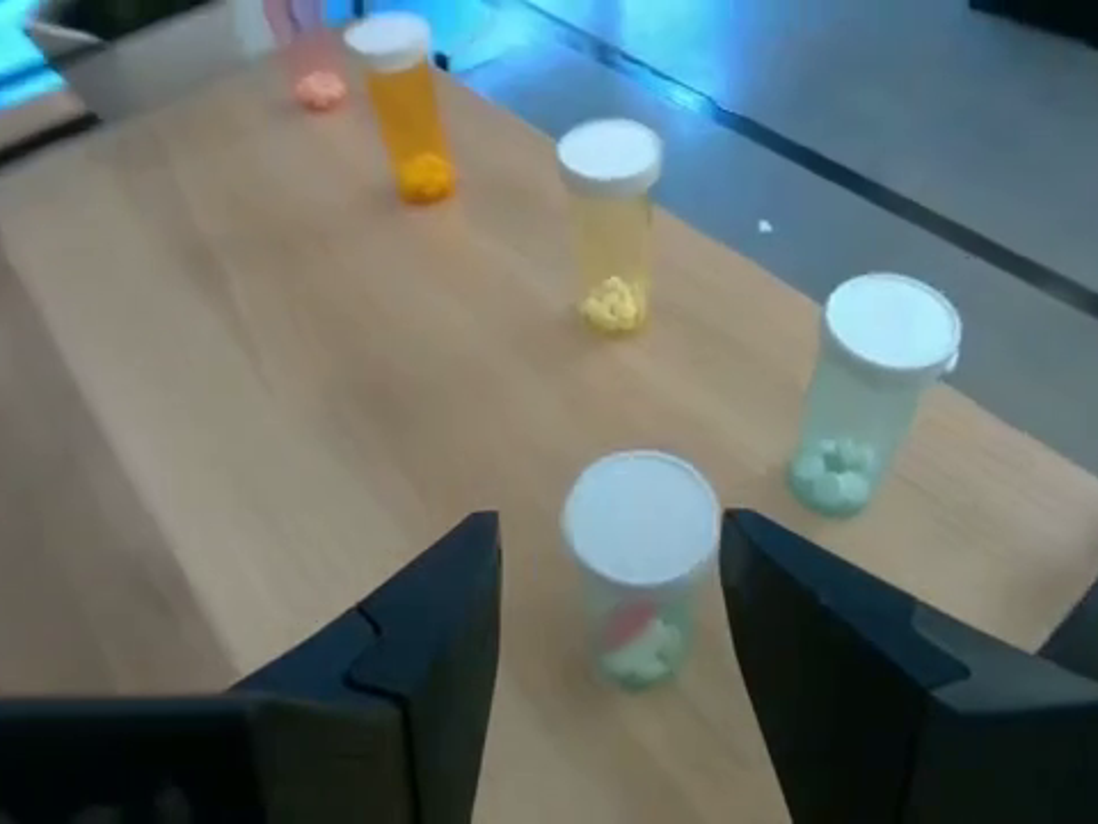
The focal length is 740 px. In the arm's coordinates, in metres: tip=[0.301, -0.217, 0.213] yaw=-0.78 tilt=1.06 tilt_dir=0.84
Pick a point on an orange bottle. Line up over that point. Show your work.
Orange bottle: pixel (403, 104)
Where the gripper would land: (624, 584)
Gap right in the picture ≈ -0.063 m
Gap up in the picture ≈ 0.189 m
Picture right, in the arm's axes = (cos(yaw), sin(yaw)) = (cos(-0.78), sin(-0.78)) = (0.711, -0.703)
Picture up, in the arm's axes = (-sin(yaw), cos(yaw)) = (0.703, 0.711)
Move = gap right · picture right + gap up · picture up = -0.063 · (0.711, -0.703) + 0.189 · (0.703, 0.711) = (0.088, 0.179) m
New position = tip + move = (0.301, -0.217) + (0.088, 0.179) = (0.389, -0.038) m
Length of the move = √(0.088² + 0.179²) = 0.199 m
Lined up before the move (within 0.02 m)? 0.199 ≥ 0.02, so no
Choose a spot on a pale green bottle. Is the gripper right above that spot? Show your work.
Pale green bottle: pixel (863, 392)
Where the gripper would land: (624, 584)
Gap right in the picture ≈ 0.053 m
Gap up in the picture ≈ 0.046 m
Picture right, in the arm's axes = (cos(yaw), sin(yaw)) = (cos(-0.78), sin(-0.78)) = (0.711, -0.703)
Picture up, in the arm's axes = (-sin(yaw), cos(yaw)) = (0.703, 0.711)
Move = gap right · picture right + gap up · picture up = 0.053 · (0.711, -0.703) + 0.046 · (0.703, 0.711) = (0.070, -0.005) m
New position = tip + move = (0.301, -0.217) + (0.070, -0.005) = (0.371, -0.222) m
Length of the move = √(0.070² + (-0.005)²) = 0.070 m
Lined up (within 0.02 m)? 0.070 ≥ 0.02, so no
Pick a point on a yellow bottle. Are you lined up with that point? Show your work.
Yellow bottle: pixel (605, 218)
Where the gripper would land: (624, 584)
Gap right in the picture ≈ 0.001 m
Gap up in the picture ≈ 0.112 m
Picture right, in the arm's axes = (cos(yaw), sin(yaw)) = (cos(-0.78), sin(-0.78)) = (0.711, -0.703)
Picture up, in the arm's axes = (-sin(yaw), cos(yaw)) = (0.703, 0.711)
Move = gap right · picture right + gap up · picture up = 0.001 · (0.711, -0.703) + 0.112 · (0.703, 0.711) = (0.079, 0.079) m
New position = tip + move = (0.301, -0.217) + (0.079, 0.079) = (0.380, -0.138) m
Length of the move = √(0.079² + 0.079²) = 0.112 m
Lined up (within 0.02 m)? 0.112 ≥ 0.02, so no
